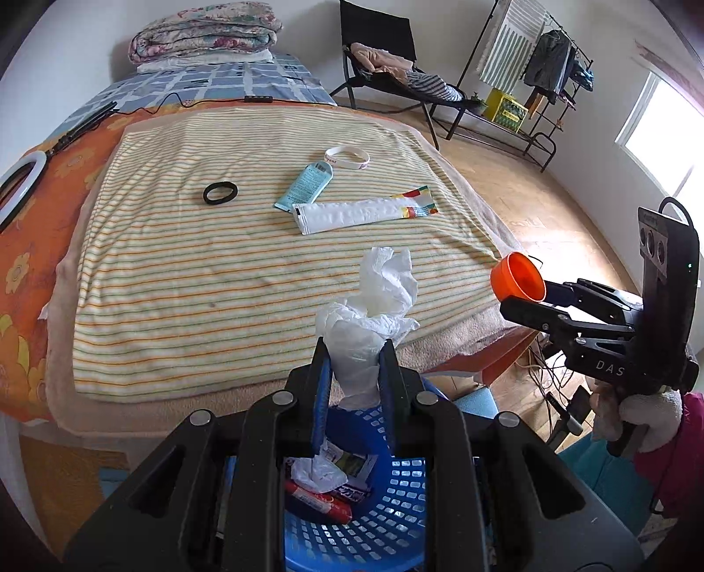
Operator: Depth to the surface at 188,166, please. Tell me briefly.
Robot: Somewhere near 282mm.
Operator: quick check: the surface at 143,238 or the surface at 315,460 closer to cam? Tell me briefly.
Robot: The closer one is the surface at 143,238.
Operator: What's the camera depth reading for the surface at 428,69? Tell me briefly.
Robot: Close to 1404mm.
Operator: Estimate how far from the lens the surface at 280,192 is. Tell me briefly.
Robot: I'd say 297mm.
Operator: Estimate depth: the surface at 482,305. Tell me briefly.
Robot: Roughly 284mm.
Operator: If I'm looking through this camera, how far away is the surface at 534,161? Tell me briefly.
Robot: It's 2222mm away.
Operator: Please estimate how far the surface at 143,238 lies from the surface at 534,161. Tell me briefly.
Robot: approx 3181mm
